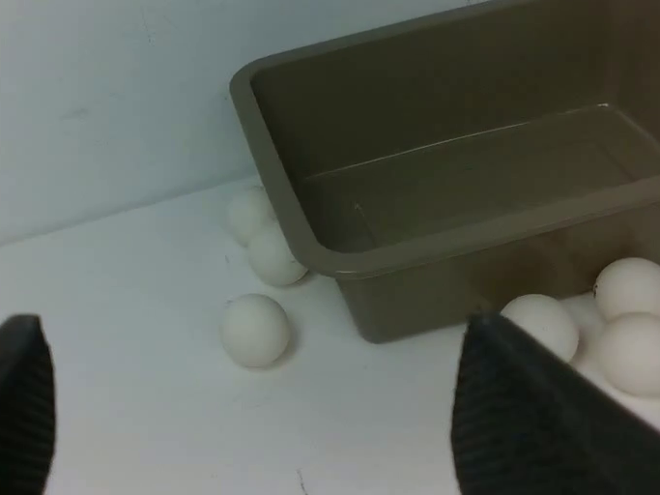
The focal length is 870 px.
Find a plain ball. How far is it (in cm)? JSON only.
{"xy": [256, 334], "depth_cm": 50.7}
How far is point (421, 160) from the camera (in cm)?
64.9
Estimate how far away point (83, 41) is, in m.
0.58
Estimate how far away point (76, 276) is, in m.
0.62
